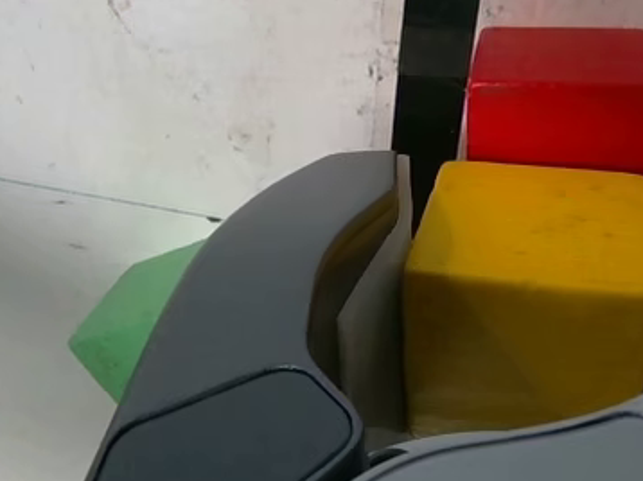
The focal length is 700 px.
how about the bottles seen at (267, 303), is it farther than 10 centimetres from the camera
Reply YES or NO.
I can't see the bottles here.

